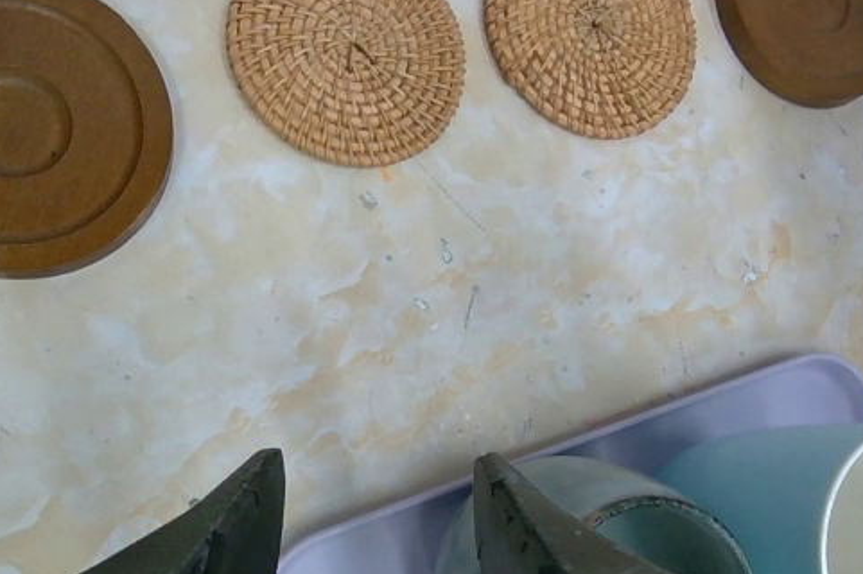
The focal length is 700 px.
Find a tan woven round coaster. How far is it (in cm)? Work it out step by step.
Location: (343, 40)
Opposite edges: (230, 58), (463, 58)
Apparent size = 463 - 230 = 233 px
Physical size ≈ 9.7 cm
Depth = focal length × physical size / apparent size = 700 × 9.7 / 233 = 29.1 cm
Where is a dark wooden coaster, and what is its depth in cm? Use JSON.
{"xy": [4, 130], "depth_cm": 24.6}
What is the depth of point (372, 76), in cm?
28.3
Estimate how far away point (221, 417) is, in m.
0.264
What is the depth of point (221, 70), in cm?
27.3
